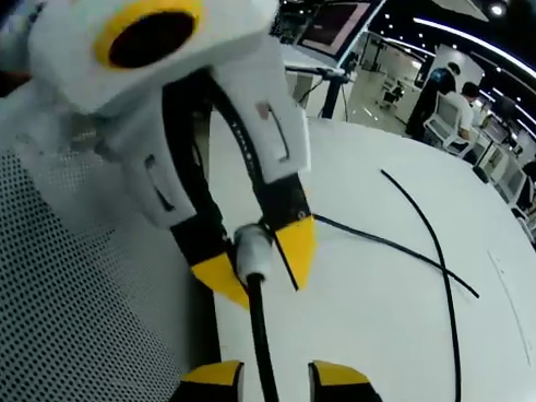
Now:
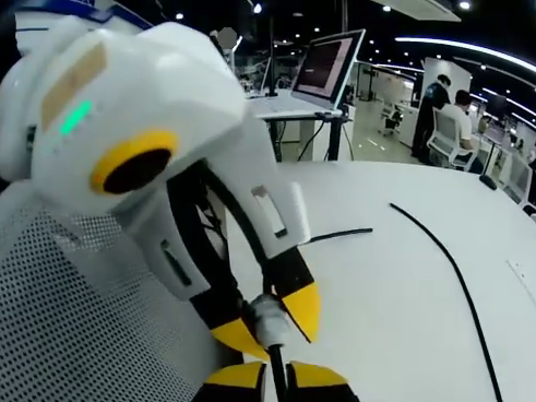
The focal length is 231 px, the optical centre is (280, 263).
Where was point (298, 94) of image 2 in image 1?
[301, 48]
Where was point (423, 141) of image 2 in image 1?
[419, 121]
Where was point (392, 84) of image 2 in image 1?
[399, 60]
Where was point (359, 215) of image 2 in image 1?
[348, 176]
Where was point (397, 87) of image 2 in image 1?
[404, 65]
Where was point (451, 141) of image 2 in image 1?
[449, 127]
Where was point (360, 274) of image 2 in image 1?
[343, 235]
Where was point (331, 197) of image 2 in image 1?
[320, 153]
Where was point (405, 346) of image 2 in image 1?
[382, 317]
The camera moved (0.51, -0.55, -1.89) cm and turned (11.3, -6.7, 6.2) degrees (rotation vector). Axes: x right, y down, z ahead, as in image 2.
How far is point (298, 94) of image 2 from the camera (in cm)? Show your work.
Same point in image 1: (301, 48)
Lens distortion: too large to triangulate
Depth by eye ~ 62.8 cm
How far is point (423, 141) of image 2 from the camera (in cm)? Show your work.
Same point in image 1: (419, 121)
Lens distortion: too large to triangulate
Depth by eye ~ 280.3 cm
